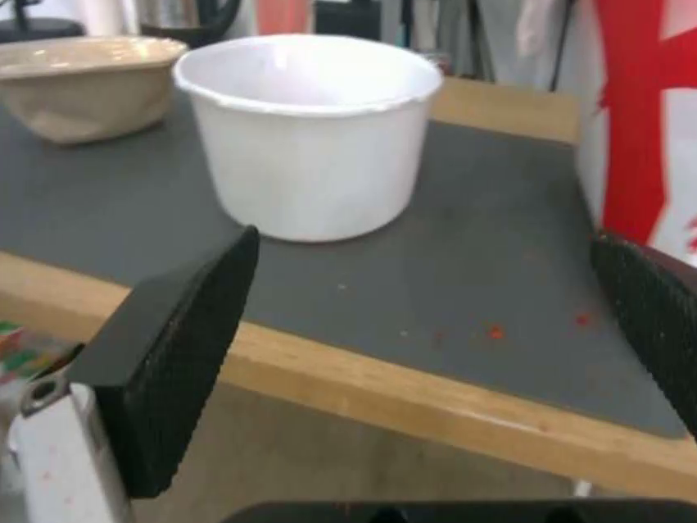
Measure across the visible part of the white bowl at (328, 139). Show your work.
Actual size ≈ 18.3 cm
Opposite edges: (199, 133), (423, 144)
Apparent size = sqrt((423 - 199)^2 + (144 - 133)^2) = 224 px
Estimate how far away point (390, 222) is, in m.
0.364
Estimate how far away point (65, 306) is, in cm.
25.9
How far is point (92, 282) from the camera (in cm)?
27.4
